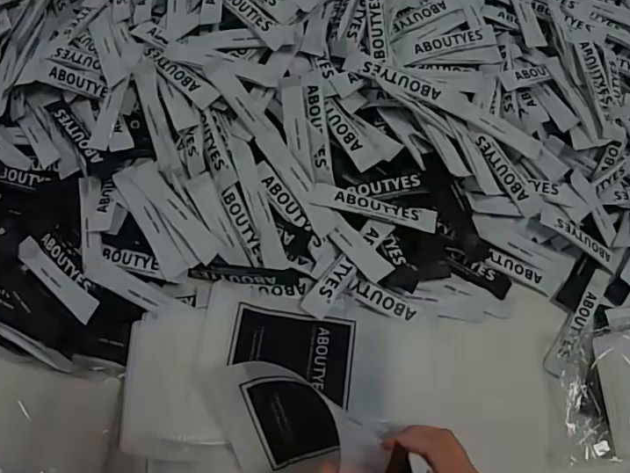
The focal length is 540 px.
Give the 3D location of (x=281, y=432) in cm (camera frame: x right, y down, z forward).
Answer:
(-2.8, 15.6, 40.9)

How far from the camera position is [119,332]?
45.8 centimetres

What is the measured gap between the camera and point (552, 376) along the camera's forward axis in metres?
0.467

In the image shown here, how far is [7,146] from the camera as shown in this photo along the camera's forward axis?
0.512 meters

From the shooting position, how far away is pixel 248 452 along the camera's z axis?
1.352ft

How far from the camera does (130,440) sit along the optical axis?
41.7 cm

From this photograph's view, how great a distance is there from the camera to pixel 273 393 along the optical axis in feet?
1.327

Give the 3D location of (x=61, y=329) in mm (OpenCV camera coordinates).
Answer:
(-227, 89, 442)

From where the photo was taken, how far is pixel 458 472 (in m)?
0.343

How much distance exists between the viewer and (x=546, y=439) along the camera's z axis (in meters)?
0.431

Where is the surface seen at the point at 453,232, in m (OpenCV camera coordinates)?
(0.134, -0.003, 0.514)

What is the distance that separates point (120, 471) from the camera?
0.405 metres
